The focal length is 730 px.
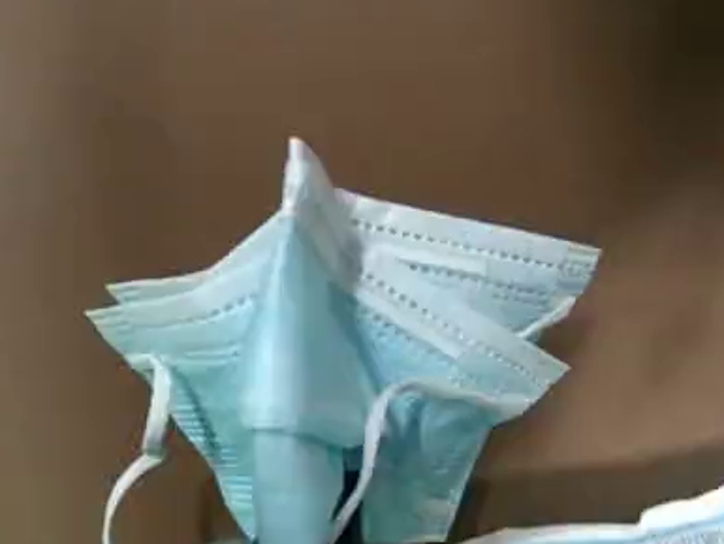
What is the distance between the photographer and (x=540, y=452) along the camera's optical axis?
216mm

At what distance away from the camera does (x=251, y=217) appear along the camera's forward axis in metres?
0.18

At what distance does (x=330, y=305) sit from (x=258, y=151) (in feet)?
0.20

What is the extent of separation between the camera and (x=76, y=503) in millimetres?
218

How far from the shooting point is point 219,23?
0.17m

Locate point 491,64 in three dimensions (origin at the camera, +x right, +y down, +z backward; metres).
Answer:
(0.030, -0.049, -0.171)

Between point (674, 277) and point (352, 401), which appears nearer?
point (352, 401)

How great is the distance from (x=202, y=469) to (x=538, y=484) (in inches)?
3.96

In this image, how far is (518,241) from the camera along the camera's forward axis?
0.479 ft

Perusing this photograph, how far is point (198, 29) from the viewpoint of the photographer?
16.6cm

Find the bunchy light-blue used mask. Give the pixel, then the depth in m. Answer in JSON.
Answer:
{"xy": [348, 349], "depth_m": 0.135}

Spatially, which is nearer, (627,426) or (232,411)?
(232,411)

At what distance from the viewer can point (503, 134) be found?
0.18m

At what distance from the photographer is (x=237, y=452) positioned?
13.8 cm

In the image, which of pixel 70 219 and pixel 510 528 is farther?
pixel 510 528

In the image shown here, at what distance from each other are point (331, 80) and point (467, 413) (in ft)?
0.27

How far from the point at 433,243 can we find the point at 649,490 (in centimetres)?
13.0

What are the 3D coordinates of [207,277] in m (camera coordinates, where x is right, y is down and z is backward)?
(-0.028, 0.001, -0.134)
